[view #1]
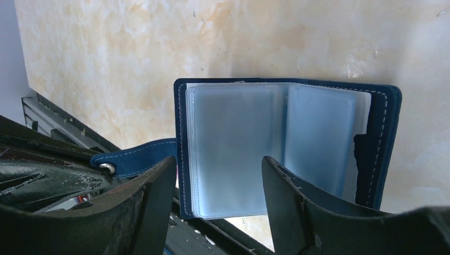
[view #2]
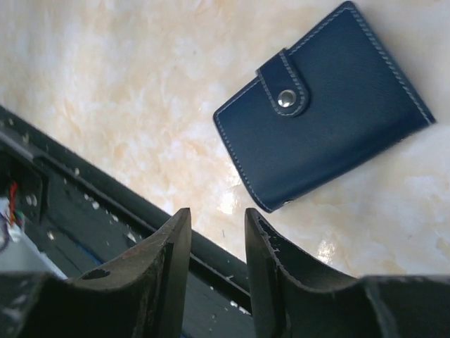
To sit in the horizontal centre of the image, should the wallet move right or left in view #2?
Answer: Left.
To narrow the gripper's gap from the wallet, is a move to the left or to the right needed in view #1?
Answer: Right.
